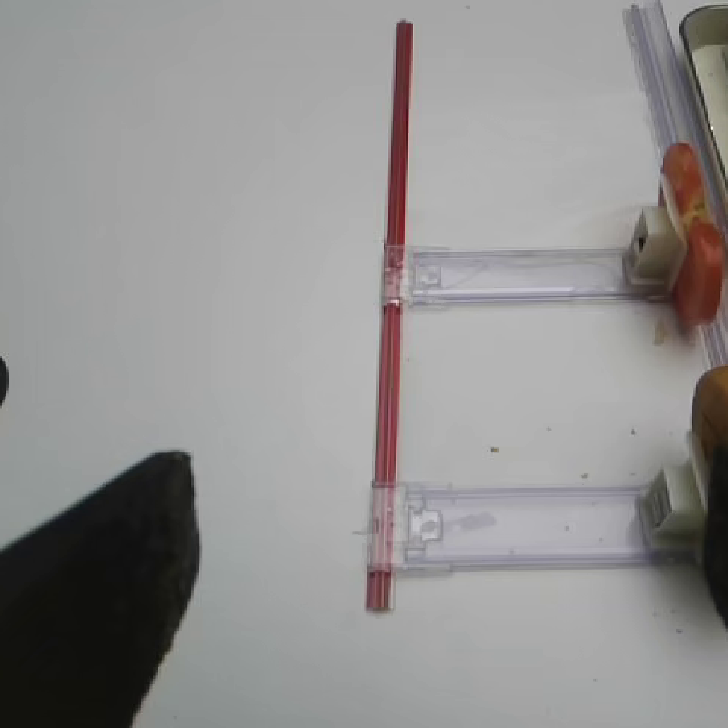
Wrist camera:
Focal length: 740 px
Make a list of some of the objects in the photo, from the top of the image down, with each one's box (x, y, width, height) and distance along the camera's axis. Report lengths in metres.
red plastic strip: [366, 21, 47, 590]; 0.318 m
red tomato: [661, 143, 49, 88]; 0.360 m
white plastic block: [628, 206, 58, 84]; 0.368 m
red tomato: [673, 221, 52, 107]; 0.342 m
clear plastic rail: [390, 247, 277, 59]; 0.404 m
clear plastic rail: [372, 482, 321, 91]; 0.329 m

